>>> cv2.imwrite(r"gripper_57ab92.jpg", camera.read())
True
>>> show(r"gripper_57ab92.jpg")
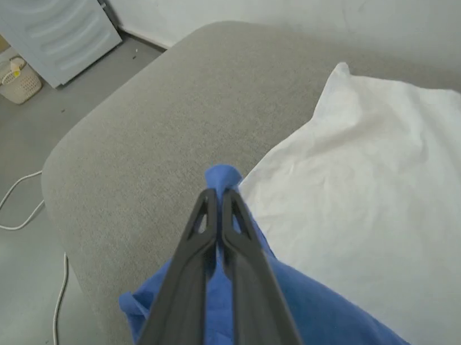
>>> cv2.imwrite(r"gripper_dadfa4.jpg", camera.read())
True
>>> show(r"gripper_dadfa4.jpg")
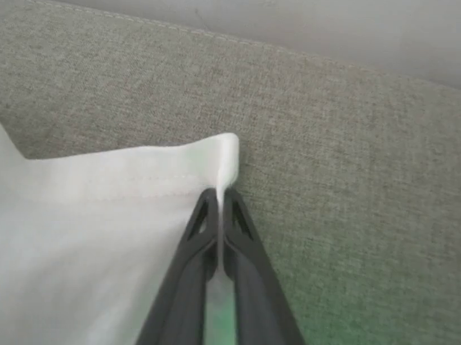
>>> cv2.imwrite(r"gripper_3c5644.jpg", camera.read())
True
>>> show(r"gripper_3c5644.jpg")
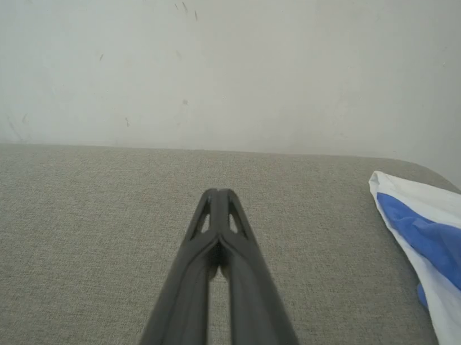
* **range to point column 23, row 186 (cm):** 31
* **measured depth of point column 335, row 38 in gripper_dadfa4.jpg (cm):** 20
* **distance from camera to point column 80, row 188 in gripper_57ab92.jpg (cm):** 39
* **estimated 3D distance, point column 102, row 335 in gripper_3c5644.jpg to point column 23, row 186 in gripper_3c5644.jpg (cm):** 22
